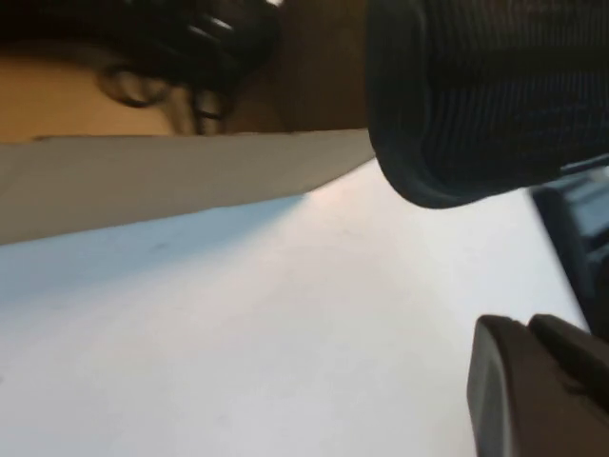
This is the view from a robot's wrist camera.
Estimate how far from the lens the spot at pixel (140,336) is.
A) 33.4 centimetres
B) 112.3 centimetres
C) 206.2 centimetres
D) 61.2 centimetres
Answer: A) 33.4 centimetres
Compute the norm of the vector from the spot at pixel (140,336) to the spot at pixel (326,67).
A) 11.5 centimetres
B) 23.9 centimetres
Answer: B) 23.9 centimetres
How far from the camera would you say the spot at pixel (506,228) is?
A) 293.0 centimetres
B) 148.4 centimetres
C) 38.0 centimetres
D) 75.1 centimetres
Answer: D) 75.1 centimetres
